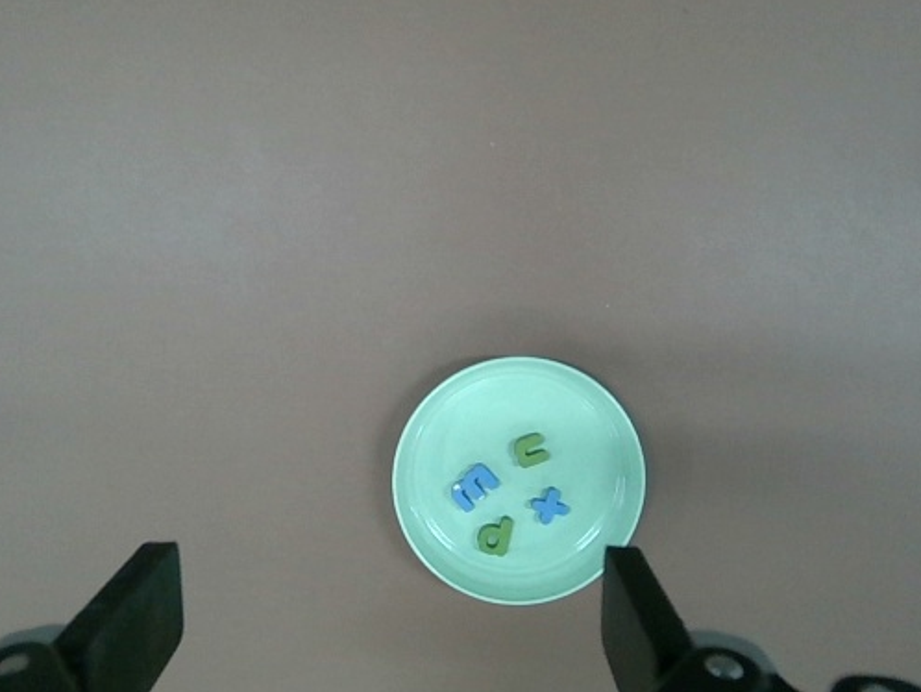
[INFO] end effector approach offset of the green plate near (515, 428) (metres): 0.418
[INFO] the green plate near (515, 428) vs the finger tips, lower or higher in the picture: higher
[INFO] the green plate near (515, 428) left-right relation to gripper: right
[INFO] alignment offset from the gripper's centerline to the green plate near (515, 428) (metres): right by 0.073, then down by 0.067
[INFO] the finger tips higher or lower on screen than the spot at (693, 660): higher
